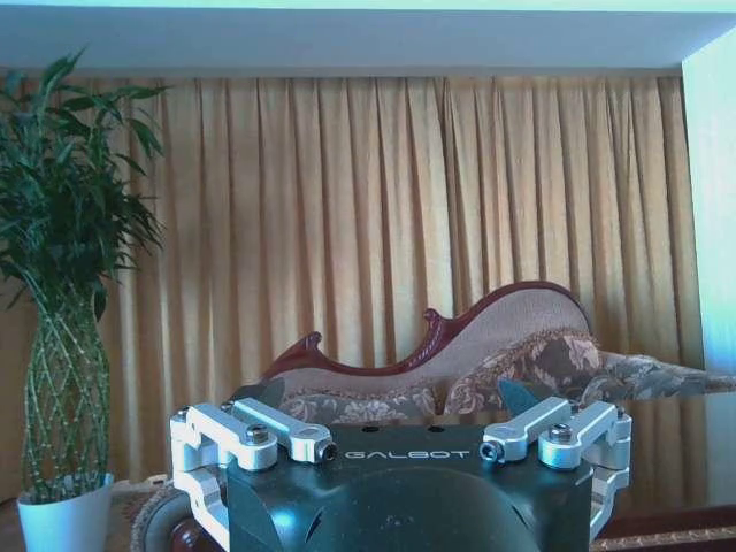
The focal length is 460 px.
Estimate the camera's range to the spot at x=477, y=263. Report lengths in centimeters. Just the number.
277
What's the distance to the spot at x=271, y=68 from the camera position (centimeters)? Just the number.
252
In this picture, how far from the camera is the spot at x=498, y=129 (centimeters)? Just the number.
283
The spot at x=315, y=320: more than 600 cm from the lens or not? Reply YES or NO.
NO
